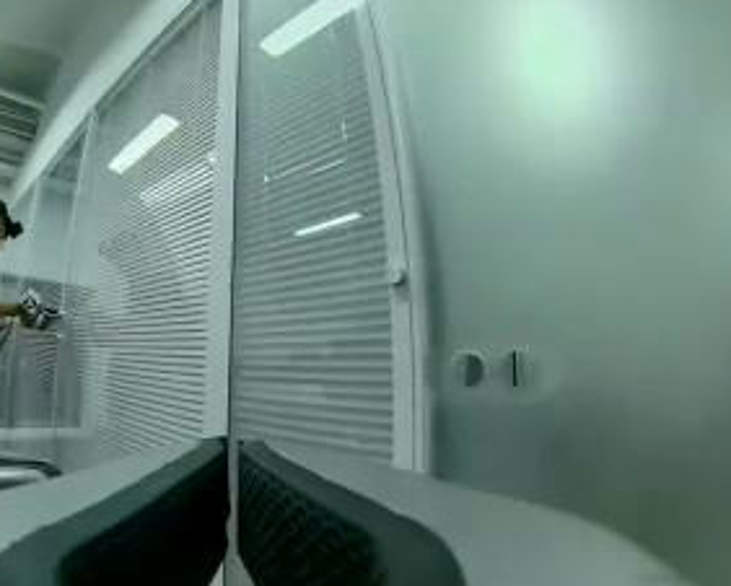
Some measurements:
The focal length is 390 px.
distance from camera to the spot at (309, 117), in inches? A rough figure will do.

approx. 30 in

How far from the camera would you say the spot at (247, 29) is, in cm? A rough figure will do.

approx. 91 cm

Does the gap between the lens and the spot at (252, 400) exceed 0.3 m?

yes

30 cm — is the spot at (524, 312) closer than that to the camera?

no

